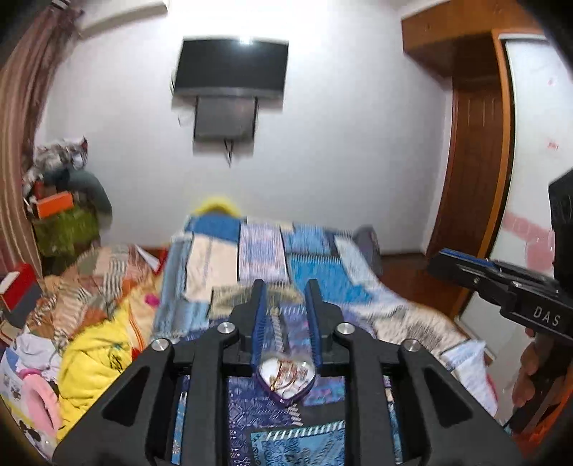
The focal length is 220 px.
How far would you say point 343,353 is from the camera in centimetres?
7.2

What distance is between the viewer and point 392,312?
1.711 feet

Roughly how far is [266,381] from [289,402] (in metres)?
0.05

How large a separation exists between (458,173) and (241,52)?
2110mm

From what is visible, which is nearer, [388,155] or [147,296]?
[147,296]

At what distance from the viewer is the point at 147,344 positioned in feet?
1.22

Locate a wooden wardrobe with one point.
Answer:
(476,143)

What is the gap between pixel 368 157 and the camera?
1612mm

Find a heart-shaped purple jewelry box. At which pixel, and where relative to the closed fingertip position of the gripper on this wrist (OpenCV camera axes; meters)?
(285, 380), offset (-0.003, 0.204, 0.165)

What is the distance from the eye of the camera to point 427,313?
1.593 feet

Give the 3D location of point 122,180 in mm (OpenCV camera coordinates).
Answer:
(-1204, -369, 1241)

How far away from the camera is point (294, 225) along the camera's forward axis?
99.6 centimetres

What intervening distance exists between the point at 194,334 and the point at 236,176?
1.25 m

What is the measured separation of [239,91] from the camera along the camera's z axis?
117.1 cm

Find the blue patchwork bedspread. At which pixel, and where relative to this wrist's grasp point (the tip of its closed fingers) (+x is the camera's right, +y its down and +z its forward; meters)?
(314, 272), offset (0.098, 0.112, 0.640)

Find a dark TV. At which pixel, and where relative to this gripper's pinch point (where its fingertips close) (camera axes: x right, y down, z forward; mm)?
[230, 66], offset (-364, -1089, 960)

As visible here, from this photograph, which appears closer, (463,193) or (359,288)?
(359,288)

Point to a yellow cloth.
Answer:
(92, 351)

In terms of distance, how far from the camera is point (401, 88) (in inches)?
56.42

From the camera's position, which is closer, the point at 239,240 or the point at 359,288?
the point at 359,288

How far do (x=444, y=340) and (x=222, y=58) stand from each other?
5.626ft

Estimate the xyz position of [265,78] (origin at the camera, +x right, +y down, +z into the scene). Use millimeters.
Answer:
(-142, -989, 1173)
